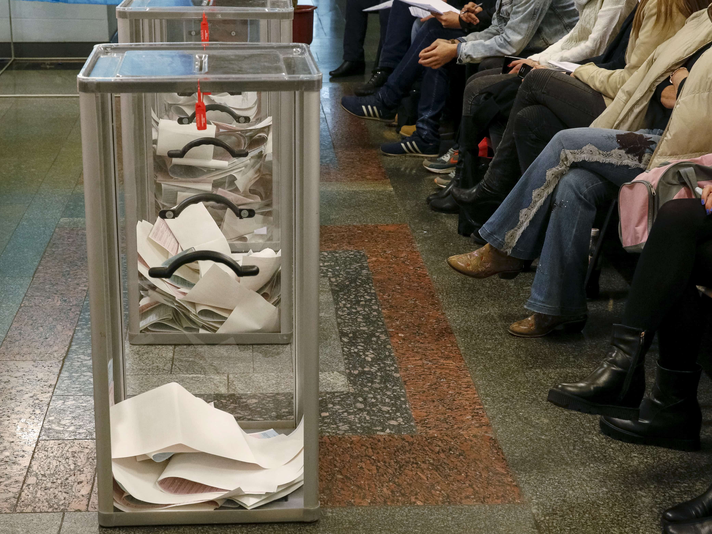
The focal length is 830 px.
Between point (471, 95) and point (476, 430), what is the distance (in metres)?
1.77

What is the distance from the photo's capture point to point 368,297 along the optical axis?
291 cm

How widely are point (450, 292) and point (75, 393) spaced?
133cm

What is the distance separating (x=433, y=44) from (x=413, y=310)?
5.97ft

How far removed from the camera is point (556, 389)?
2.19m

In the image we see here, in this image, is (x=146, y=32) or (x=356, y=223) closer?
(x=146, y=32)

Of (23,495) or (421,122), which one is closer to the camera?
(23,495)

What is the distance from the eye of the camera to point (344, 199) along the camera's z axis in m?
3.86

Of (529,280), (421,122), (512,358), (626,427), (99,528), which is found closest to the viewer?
(99,528)

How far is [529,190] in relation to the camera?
2.68m

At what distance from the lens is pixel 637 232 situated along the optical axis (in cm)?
229

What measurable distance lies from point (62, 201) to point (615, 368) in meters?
2.56

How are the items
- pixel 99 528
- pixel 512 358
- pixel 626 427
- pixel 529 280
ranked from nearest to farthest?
pixel 99 528 → pixel 626 427 → pixel 512 358 → pixel 529 280

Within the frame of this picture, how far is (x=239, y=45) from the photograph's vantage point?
173 cm

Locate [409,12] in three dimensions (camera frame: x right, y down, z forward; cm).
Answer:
(33, -158, 516)

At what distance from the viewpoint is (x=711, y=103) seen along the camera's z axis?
2.28 metres

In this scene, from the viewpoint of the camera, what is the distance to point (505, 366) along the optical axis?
2.50m

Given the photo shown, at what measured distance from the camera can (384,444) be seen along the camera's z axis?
210cm

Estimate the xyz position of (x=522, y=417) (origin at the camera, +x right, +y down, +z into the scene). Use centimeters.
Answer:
(45, 40, 224)

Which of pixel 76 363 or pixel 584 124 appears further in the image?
pixel 584 124

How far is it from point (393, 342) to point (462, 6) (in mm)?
2944

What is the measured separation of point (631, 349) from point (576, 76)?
129cm

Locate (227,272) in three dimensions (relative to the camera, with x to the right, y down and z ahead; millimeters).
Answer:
(-288, 12, 1869)
